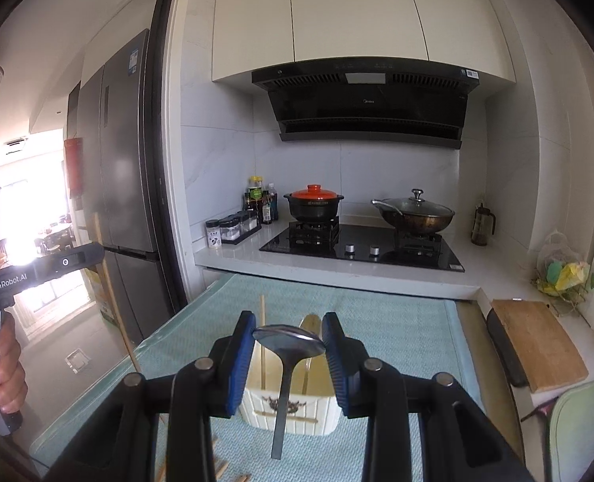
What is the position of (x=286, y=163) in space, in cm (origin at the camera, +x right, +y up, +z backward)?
(-5.4, 41.5, -126.2)

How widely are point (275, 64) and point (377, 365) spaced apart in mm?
1000

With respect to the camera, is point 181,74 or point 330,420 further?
point 181,74

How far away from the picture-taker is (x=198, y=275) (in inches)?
36.49

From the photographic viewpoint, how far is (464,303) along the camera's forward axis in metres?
0.599

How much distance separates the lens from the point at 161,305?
1002mm

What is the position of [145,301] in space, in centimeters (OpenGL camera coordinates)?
(-78.5, -30.8, -106.2)

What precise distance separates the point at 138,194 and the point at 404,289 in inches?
41.21

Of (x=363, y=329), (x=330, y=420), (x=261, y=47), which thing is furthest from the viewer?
(x=261, y=47)

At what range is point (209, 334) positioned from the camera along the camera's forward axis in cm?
54.2

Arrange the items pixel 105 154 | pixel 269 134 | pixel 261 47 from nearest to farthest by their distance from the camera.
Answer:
pixel 261 47 → pixel 105 154 → pixel 269 134

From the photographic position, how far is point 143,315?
112.2 cm

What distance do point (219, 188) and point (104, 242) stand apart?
81.2 cm

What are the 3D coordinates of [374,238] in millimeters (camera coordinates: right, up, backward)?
(331, 14, -1006)

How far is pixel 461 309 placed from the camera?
578 mm

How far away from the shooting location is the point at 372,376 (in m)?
0.068

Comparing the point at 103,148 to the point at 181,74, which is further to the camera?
the point at 103,148

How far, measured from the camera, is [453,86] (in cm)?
65.9

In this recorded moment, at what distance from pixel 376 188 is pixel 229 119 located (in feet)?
2.590

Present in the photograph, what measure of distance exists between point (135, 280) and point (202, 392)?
128.0cm

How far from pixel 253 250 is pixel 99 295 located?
61.22 inches

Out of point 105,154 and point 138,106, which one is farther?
point 105,154

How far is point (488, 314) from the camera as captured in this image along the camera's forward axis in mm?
471
